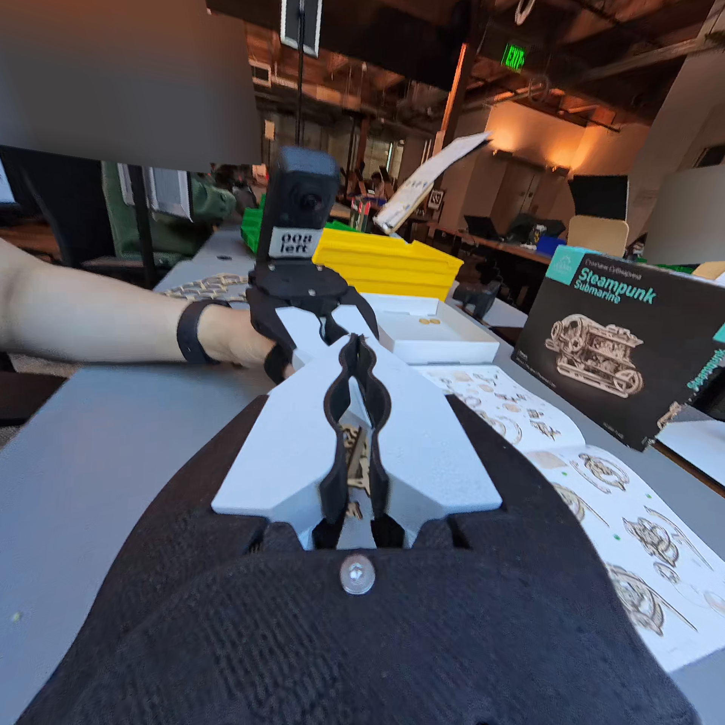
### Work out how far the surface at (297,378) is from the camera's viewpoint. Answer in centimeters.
About 10.3 cm.

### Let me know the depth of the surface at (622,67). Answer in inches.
About 155.1 in.

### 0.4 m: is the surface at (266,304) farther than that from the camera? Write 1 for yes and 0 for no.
0

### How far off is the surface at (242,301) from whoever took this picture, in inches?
About 19.7 in.

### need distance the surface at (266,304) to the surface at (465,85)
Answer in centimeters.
About 599.0 cm.

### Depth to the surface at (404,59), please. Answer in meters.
About 4.115 m.

